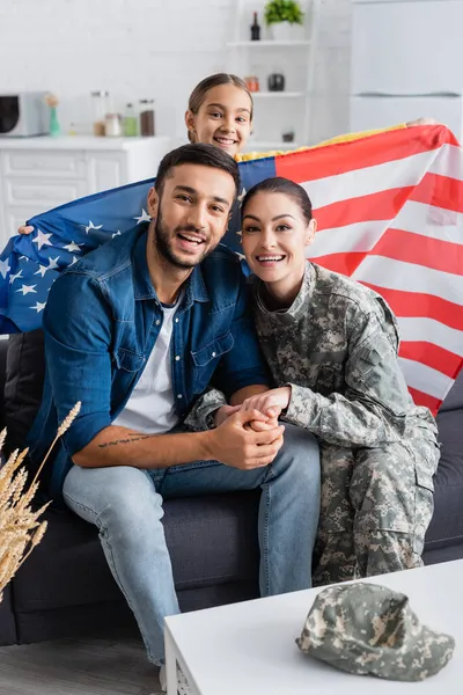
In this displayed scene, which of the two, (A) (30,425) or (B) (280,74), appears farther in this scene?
(B) (280,74)

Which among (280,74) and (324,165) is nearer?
(324,165)

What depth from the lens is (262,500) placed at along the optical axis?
6.53 ft

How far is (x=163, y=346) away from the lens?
205 centimetres

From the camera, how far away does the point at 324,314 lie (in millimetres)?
2070

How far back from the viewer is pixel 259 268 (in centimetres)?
204

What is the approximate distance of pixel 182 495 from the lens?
209cm

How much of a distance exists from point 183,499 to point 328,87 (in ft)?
11.9

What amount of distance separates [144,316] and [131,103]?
3.69 meters

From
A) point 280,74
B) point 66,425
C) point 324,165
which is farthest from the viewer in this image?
point 280,74

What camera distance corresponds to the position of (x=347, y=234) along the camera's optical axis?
2430 millimetres

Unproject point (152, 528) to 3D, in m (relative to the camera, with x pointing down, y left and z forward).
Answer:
(0.37, 0.16, 1.82)

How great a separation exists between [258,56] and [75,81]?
118 centimetres

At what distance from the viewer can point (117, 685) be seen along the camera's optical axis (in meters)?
1.99

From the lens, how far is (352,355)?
6.68ft

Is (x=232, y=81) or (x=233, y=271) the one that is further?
(x=232, y=81)

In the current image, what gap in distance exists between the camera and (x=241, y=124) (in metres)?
2.66

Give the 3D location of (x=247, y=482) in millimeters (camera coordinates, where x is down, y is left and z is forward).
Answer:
(311, -36, 2041)

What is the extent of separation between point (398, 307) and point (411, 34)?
7.88 feet

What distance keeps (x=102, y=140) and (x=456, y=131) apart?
2.00m

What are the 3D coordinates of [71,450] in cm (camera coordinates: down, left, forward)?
(22, 35, 191)

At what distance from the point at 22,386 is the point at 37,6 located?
152 inches

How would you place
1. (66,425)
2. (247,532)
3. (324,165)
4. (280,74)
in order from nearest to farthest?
1. (66,425)
2. (247,532)
3. (324,165)
4. (280,74)
